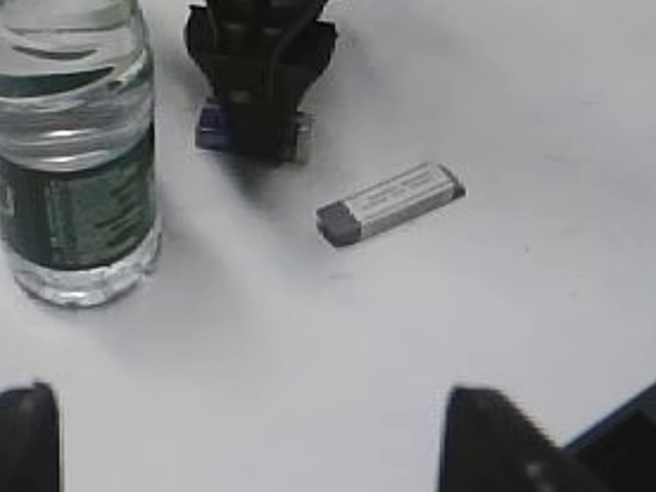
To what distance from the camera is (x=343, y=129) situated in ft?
1.633

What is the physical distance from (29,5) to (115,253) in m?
0.108

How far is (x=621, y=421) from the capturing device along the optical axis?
423 millimetres

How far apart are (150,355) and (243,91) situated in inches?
4.02

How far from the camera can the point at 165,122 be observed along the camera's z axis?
19.34 inches

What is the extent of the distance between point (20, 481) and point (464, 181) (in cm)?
39.7

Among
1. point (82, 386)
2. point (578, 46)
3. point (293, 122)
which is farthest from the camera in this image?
point (578, 46)

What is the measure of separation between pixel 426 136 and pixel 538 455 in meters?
0.401

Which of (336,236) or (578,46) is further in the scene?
(578,46)

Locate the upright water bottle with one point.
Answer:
(62, 82)

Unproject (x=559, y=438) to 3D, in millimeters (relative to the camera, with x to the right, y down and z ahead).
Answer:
(78, 65, 414)

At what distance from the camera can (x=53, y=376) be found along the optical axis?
40.9 cm

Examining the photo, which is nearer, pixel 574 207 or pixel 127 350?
pixel 127 350

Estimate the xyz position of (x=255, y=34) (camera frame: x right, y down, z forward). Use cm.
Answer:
(-2.5, -7.4, 40.2)

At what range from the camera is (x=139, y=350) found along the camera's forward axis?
1.376ft

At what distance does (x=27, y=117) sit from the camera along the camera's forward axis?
35.1 cm

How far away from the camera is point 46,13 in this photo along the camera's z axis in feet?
1.084

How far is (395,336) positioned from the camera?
0.434 metres
